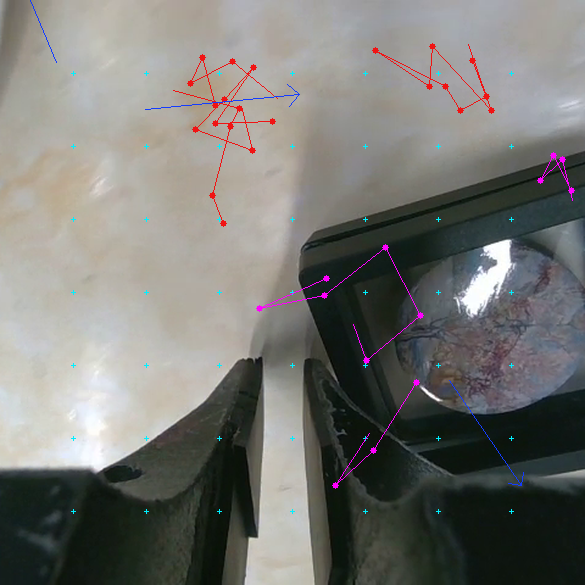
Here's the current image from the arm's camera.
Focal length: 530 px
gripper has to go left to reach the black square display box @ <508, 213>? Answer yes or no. no
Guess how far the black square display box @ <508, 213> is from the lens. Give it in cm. ~10.5 cm
